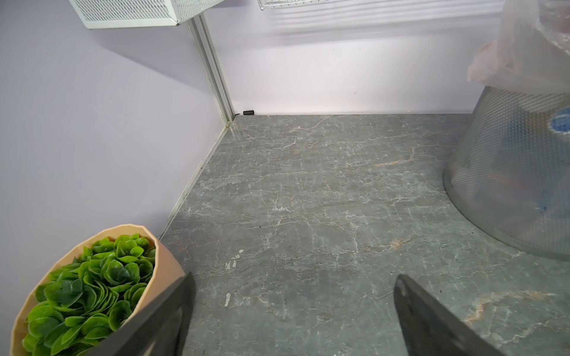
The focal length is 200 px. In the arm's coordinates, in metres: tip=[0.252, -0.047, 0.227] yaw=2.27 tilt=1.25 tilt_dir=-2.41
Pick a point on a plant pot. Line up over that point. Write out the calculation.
Plant pot: at (169, 271)
Spot straight below the gripper: (304, 351)
Error right in the picture: about -0.154 m
Error up in the picture: about 0.064 m
Picture right, in the arm's axes = (cos(yaw), sin(yaw)) = (cos(2.27), sin(2.27)) = (-0.644, 0.765)
Picture up, in the arm's axes = (-sin(yaw), cos(yaw)) = (-0.765, -0.644)
Move = error right * picture right + error up * picture up = -0.154 * (-0.644, 0.765) + 0.064 * (-0.765, -0.644) = (0.050, -0.159) m
New position = tip + move = (0.252, -0.047) + (0.050, -0.159) = (0.302, -0.206) m
Distance to move = sqrt(0.050^2 + (-0.159)^2) = 0.167 m
Lined up before the move (within 0.02 m)? 0.167 >= 0.02, so no
